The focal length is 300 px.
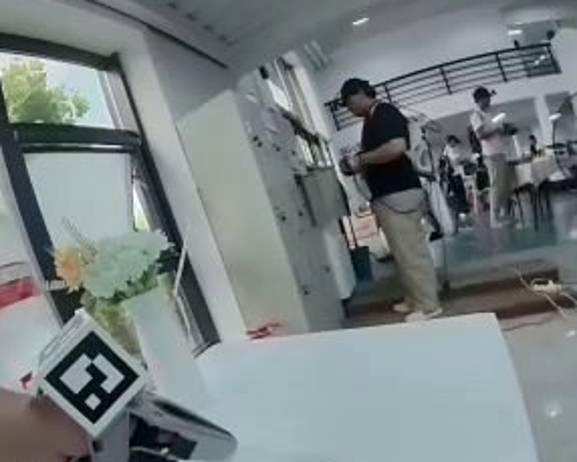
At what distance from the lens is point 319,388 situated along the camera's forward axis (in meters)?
0.459

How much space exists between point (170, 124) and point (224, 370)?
171.1 cm

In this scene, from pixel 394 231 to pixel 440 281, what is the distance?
0.822 m

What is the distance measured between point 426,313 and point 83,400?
2365 millimetres

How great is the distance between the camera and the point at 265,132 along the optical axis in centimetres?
198.5

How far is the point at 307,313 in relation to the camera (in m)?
1.788

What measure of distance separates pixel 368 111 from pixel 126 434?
7.700 ft

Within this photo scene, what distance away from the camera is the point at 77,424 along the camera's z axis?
15.9cm

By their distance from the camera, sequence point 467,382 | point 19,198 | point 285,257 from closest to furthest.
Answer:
point 467,382, point 19,198, point 285,257

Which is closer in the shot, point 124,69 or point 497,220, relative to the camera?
point 124,69

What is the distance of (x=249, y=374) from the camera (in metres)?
0.581

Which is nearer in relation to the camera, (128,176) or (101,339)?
(101,339)

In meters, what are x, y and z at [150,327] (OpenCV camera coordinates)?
(-0.242, 0.161, 0.477)

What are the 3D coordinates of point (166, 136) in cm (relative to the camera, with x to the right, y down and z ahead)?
(-75.5, -63.5, 190.8)

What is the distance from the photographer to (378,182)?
210.1cm

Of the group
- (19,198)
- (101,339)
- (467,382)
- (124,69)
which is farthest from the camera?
(124,69)

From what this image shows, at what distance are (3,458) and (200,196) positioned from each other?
5.995 ft

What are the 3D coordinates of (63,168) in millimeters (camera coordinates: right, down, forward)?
(-1191, -412, 1451)

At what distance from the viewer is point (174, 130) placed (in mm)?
1880

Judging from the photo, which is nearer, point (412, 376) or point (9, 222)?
point (412, 376)

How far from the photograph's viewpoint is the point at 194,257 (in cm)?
195.4

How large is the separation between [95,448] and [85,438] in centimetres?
1.1

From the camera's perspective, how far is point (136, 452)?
0.198 m
